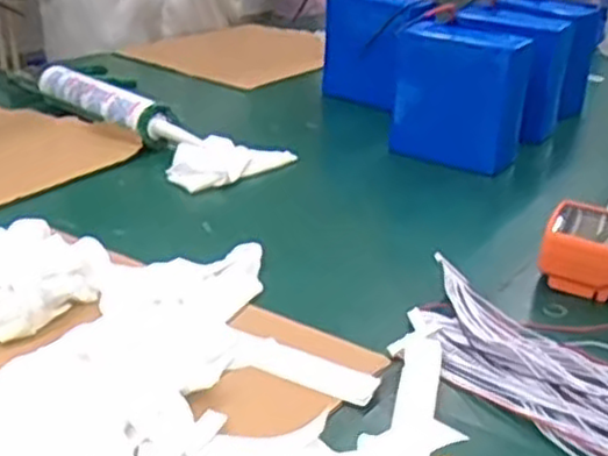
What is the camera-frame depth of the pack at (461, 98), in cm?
94.8
